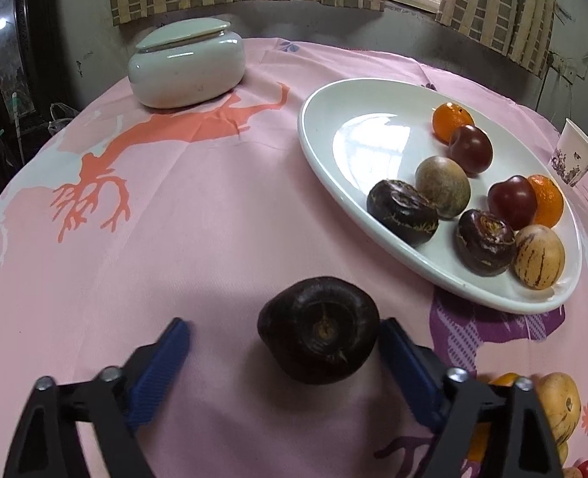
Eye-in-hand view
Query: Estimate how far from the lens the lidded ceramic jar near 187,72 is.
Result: ~0.204 m
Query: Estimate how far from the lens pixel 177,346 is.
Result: ~0.094 m
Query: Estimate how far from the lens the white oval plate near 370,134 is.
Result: ~0.199 m
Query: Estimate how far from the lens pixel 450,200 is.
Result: ~0.136 m
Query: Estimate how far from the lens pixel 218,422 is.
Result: ~0.086 m
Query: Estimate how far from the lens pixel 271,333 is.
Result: ~0.095 m
